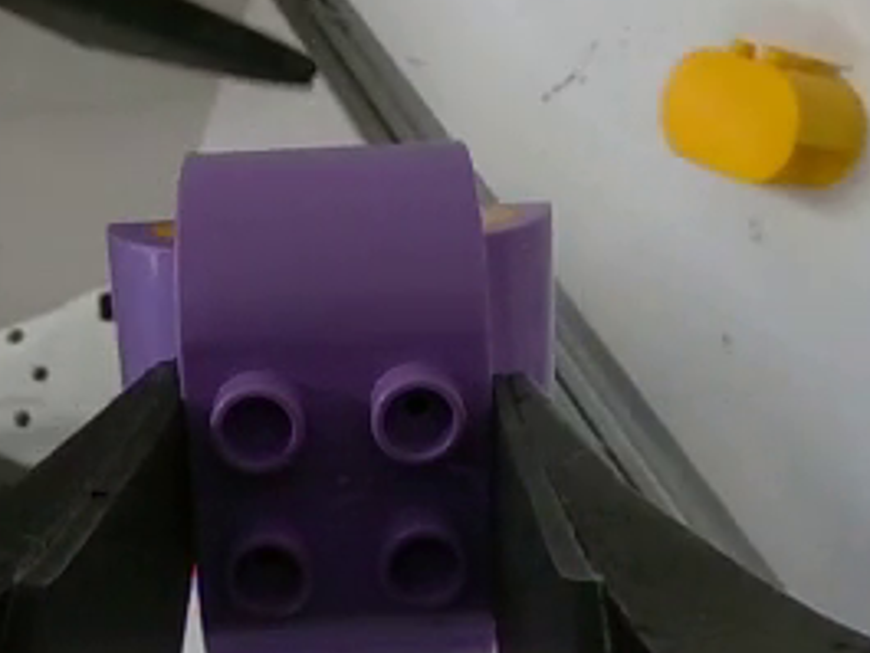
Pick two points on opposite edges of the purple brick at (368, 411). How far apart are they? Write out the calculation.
True size ~ 3.0 cm
Endpoints: (188, 419), (490, 406)
Size in pixels = sqrt((490 - 188)**2 + (419 - 406)**2) = 302 px
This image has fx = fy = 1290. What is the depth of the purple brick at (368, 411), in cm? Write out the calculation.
Distance = focal length * true size / size in pixels = 1290 * 3.0 / 302 = 12.8 cm
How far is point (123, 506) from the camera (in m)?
0.10
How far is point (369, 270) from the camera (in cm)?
12.9
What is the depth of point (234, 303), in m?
0.13
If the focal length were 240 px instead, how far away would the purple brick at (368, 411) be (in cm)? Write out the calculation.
Distance = focal length * true size / size in pixels = 240 * 3.0 / 302 = 2.4 cm
